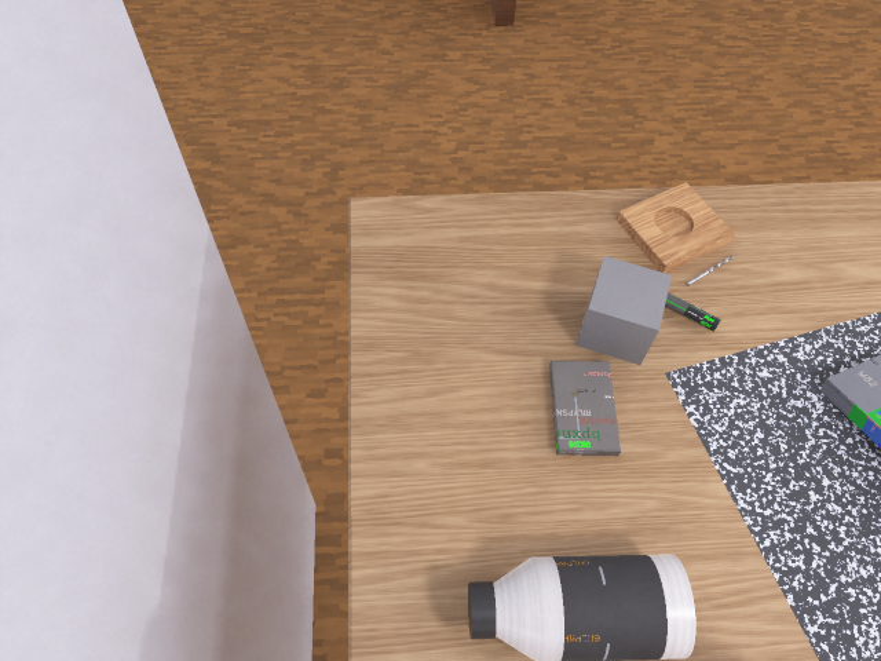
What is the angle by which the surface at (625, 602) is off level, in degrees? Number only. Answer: 6
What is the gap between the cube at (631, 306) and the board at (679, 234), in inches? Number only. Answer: 1.5
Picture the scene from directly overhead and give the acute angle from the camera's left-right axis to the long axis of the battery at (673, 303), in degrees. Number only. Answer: 34
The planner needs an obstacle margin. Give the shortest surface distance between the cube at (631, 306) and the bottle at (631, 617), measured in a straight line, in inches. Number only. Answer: 5.6
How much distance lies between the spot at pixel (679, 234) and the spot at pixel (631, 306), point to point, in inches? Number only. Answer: 4.9
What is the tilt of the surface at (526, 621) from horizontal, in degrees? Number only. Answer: 41
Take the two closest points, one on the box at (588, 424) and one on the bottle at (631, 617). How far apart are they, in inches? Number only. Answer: 2.9
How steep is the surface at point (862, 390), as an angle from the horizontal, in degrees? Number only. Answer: 13
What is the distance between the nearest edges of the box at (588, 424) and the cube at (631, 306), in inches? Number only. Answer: 0.4
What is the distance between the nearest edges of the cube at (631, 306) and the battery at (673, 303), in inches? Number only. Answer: 0.3
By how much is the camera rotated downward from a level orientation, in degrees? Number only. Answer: 58
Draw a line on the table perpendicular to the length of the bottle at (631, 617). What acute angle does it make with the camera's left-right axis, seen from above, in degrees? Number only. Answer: 86
